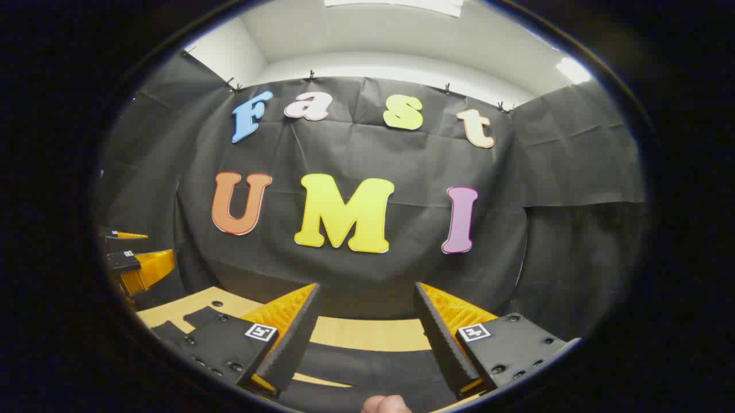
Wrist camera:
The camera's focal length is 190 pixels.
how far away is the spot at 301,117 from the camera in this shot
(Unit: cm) 72.3 centimeters
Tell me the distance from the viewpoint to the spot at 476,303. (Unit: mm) 666 millimeters
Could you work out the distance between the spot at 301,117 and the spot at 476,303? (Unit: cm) 130.7 centimeters
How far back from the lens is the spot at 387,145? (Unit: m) 0.723 meters
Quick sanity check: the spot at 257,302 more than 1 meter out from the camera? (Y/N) N
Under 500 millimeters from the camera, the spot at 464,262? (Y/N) N
